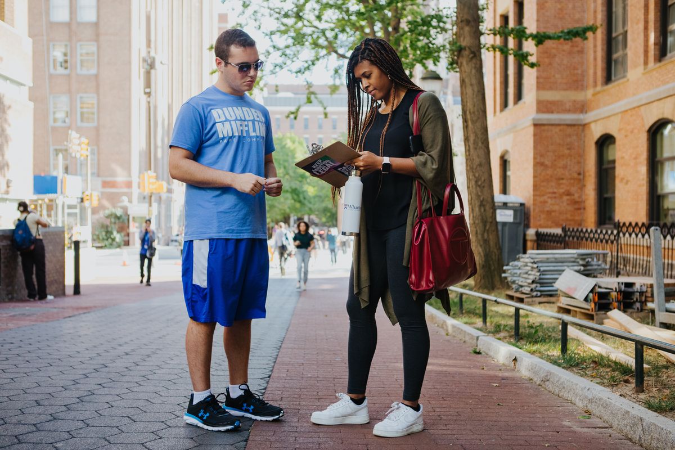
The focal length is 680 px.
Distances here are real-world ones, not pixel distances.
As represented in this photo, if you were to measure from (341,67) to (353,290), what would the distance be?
64.6 ft

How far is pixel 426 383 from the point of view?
207 inches

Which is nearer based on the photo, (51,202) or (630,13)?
(630,13)

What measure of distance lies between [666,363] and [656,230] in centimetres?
118

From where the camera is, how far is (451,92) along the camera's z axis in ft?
138

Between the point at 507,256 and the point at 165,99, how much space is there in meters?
50.9

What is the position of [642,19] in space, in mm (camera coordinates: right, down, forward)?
(7140, -4797, 15867)

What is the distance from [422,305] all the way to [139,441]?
1.63m

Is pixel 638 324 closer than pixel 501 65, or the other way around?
pixel 638 324

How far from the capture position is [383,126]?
12.4 feet

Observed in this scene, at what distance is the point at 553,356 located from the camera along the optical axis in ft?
18.8

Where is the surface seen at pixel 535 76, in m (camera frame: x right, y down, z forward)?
(5.76, -4.33, 19.75)

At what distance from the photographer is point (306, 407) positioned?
14.1 feet

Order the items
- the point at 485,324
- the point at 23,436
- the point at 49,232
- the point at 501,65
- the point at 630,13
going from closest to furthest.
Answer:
the point at 23,436, the point at 485,324, the point at 49,232, the point at 630,13, the point at 501,65

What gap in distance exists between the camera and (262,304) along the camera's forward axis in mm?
3852

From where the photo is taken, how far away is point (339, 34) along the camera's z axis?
67.8ft

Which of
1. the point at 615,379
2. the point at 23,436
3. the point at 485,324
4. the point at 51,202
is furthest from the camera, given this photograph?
the point at 51,202

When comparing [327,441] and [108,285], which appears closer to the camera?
[327,441]

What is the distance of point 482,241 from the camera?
12.1 m

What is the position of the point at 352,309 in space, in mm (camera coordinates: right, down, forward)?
(84, 474, 3824)

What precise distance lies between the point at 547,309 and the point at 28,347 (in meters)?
6.71

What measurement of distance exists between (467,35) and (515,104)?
33.9 feet

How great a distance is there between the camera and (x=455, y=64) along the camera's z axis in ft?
51.7
